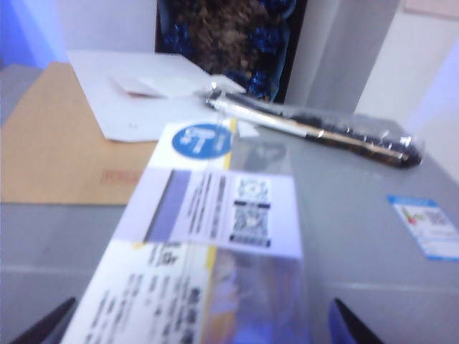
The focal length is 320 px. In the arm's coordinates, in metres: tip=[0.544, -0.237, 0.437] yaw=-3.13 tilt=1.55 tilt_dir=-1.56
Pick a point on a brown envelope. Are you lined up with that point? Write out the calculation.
Brown envelope: at (59, 160)
Going straight down, the gripper lands at: (203, 303)
Offset right in the image ≈ -0.105 m
Offset up in the image ≈ 0.131 m
Image right, in the arm's axes = (cos(yaw), sin(yaw)) = (cos(-3.13), sin(-3.13)) = (-1.000, -0.012)
Image up, in the arm's axes = (-sin(yaw), cos(yaw)) = (0.012, -1.000)
Move = offset right · image right + offset up · image up = -0.105 · (-1.000, -0.012) + 0.131 · (0.012, -1.000) = (0.107, -0.130) m
Goal = tip + move = (0.544, -0.237) + (0.107, -0.130) = (0.651, -0.367) m
Length of the move = √(0.107² + (-0.130)²) = 0.168 m
Lined up (within 0.02 m)? 0.168 ≥ 0.02, so no
